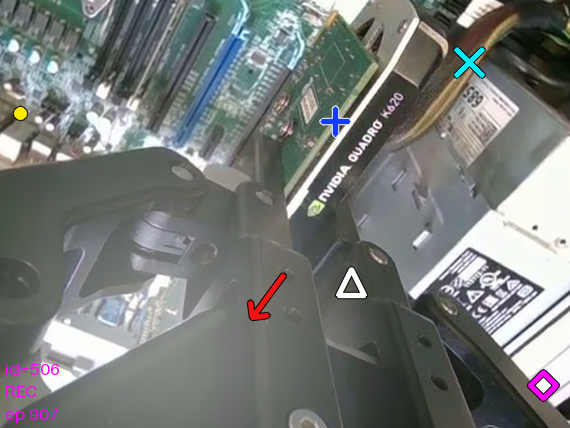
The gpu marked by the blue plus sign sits 12.6 cm from the camera.
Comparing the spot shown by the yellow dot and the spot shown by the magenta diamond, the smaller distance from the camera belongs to the spot shown by the yellow dot.
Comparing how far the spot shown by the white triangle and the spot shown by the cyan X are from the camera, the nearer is the spot shown by the white triangle.
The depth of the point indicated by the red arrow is 8.0 cm.
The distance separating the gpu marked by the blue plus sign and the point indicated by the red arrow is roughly 6.3 cm.
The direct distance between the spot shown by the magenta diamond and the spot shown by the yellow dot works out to 56.1 cm.
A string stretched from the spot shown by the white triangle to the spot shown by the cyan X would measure 19.0 cm.
